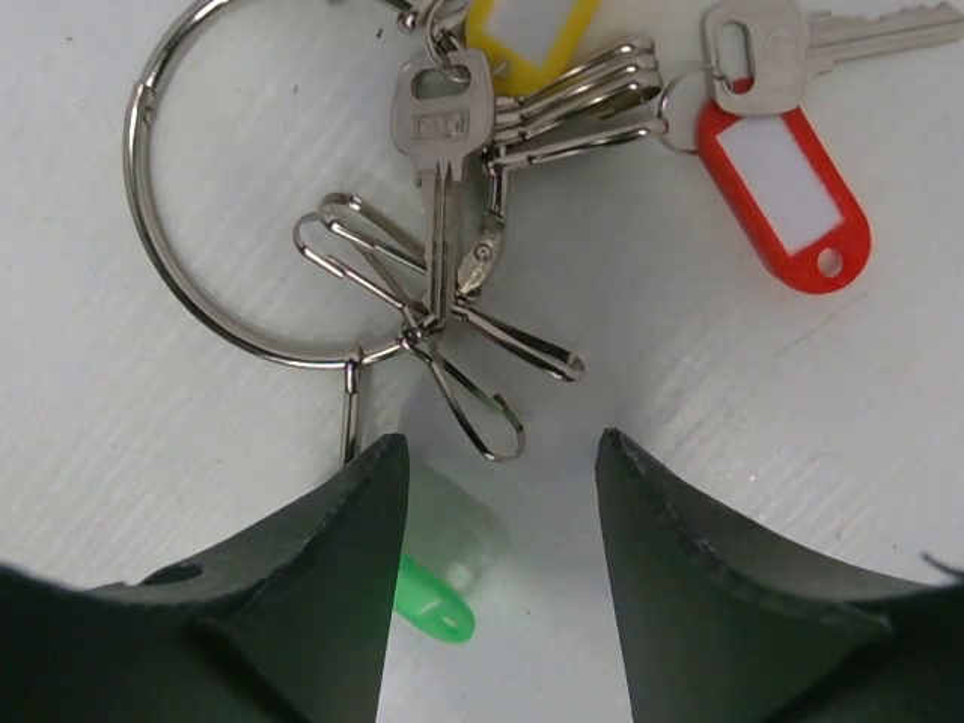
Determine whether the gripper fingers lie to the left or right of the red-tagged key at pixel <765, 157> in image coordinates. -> Left.
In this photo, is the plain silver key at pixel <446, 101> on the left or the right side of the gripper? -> Left.
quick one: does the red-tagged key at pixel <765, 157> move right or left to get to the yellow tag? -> Left.
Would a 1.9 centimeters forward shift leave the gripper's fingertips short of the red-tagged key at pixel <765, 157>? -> Yes.
